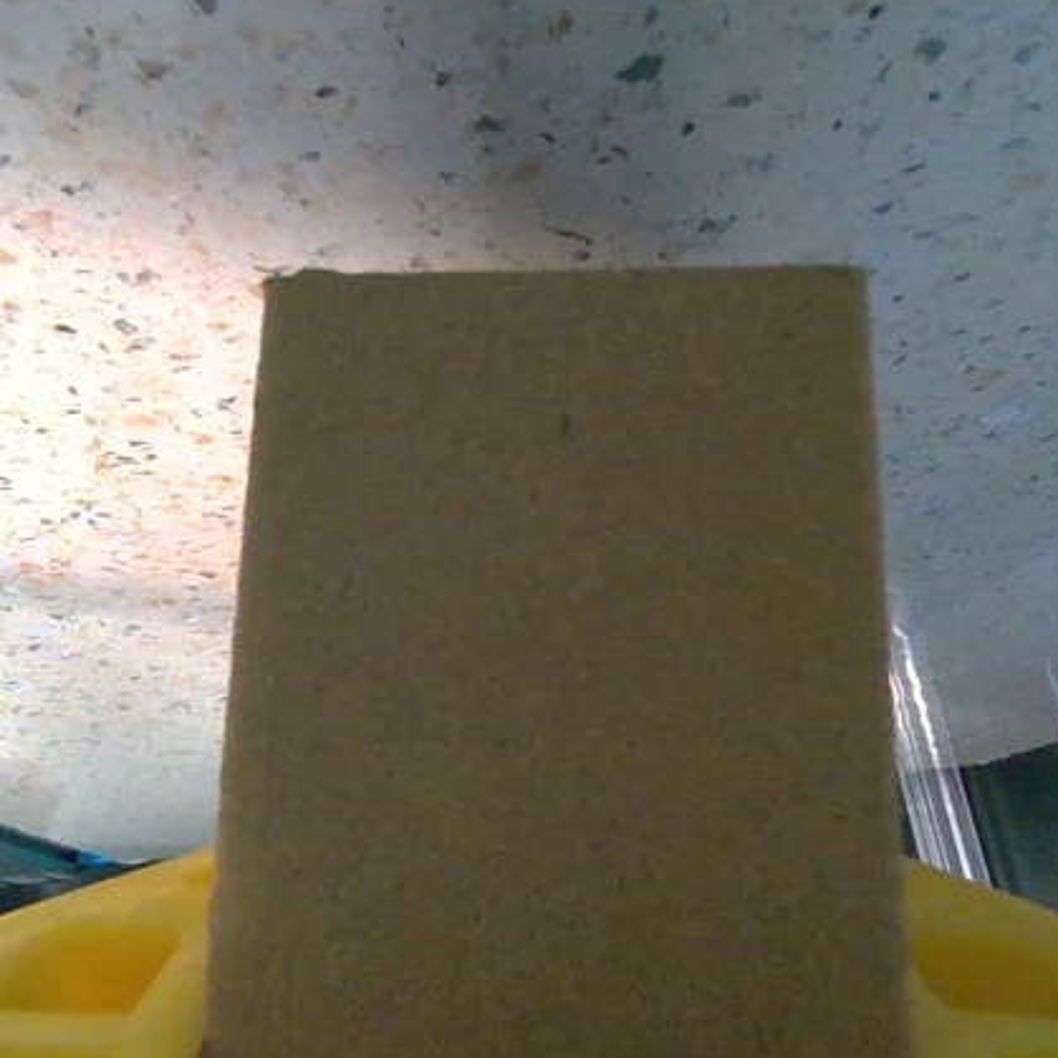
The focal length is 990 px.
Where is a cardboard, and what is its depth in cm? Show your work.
Location: (556, 844)
Endpoints: (231, 698), (887, 694)
Apparent span = √((887 - 231)² + (698 - 694)²) = 656 px
Real span ≈ 3.7 cm
Distance = focal length · real span / apparent span = 990 · 3.7 / 656 = 5.6 cm
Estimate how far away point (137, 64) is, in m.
0.086
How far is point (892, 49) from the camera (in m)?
0.095
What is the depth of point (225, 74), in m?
0.088
